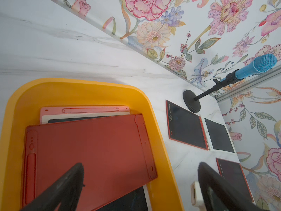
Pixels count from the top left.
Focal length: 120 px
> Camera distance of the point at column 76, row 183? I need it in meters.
About 0.087 m from the camera.
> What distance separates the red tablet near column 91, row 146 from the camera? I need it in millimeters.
The camera is 221 mm from the red tablet near column 91, row 146.
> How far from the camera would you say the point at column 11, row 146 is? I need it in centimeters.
Roughly 14.1 cm from the viewpoint.
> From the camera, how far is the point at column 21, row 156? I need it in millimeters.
Looks like 166 mm.
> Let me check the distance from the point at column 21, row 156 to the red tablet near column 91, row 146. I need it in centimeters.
My estimate is 9.2 cm.
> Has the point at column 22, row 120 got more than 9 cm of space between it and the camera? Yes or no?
Yes.
